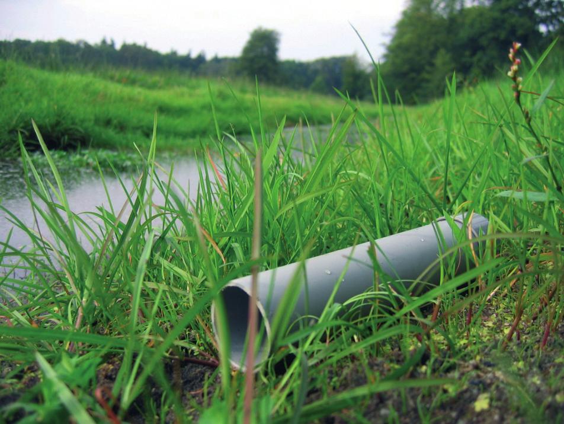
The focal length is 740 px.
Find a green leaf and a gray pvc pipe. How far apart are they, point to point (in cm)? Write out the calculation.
Green leaf: pixel (527, 195), depth ≈ 54.4 cm
Gray pvc pipe: pixel (353, 282), depth ≈ 53.0 cm
Offset in the image plane ≈ 14.3 cm
Depth offset = 54.4 − 53.0 = 1.4 cm
Straight-line distance = √(offset in the image plane² + depth offset²) = √(14.3² + 1.4²) = 14.4 cm
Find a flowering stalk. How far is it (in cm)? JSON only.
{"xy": [517, 79], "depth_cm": 48.3}
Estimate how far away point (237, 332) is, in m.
0.544
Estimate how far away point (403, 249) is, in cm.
57.6
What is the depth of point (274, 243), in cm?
59.7
